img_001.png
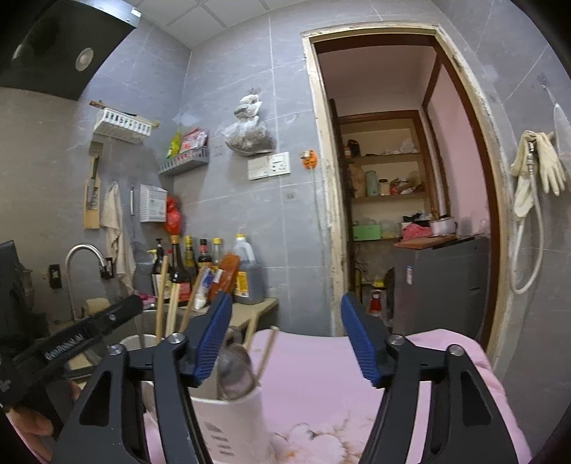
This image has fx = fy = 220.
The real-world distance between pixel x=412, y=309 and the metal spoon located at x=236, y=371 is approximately 1157 millimeters.
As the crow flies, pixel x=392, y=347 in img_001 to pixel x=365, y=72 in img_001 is 2171 millimeters.
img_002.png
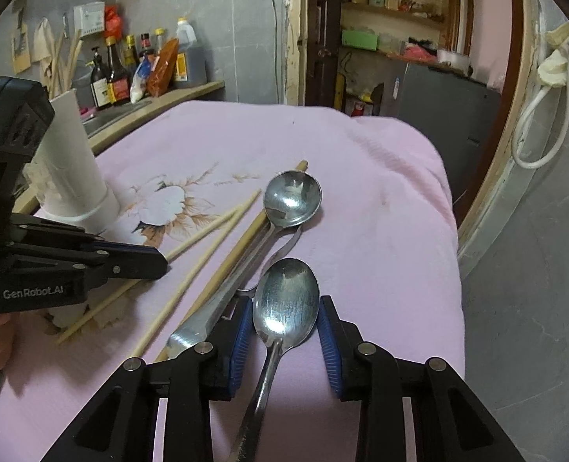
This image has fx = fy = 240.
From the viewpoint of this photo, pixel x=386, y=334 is 115 millimeters away.
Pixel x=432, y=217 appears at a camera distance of 183 millimeters.
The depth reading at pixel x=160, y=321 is 122 millimeters.
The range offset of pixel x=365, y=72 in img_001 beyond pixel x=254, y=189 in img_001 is 608 millimeters.
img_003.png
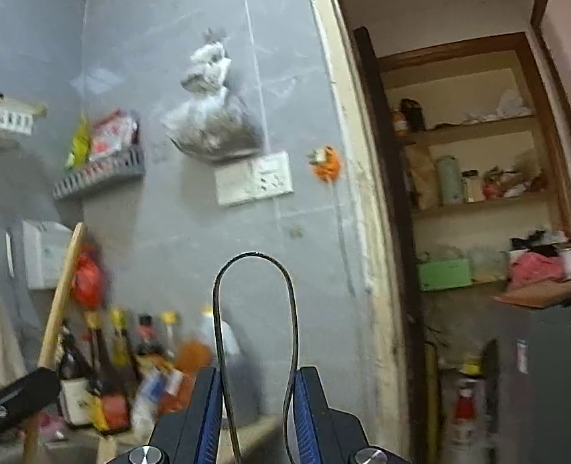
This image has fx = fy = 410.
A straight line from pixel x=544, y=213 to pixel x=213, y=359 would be 1822 millimeters long.
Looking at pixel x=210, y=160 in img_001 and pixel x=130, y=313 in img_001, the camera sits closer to pixel x=130, y=313 in img_001.
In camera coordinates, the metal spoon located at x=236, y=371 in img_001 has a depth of 134 millimeters.
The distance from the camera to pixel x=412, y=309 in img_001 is 985 millimeters.
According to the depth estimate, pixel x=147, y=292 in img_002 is 137 millimeters from the camera.
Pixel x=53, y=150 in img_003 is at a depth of 1003 millimeters.
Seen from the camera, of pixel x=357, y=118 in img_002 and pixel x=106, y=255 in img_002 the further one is pixel x=357, y=118 in img_002.
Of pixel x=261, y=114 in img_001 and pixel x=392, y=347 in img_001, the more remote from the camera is pixel x=261, y=114 in img_001.
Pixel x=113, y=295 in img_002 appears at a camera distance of 131 millimeters.
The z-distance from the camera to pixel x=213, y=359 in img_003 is 776 millimeters.
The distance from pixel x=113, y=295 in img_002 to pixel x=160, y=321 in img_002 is 47 millimeters.
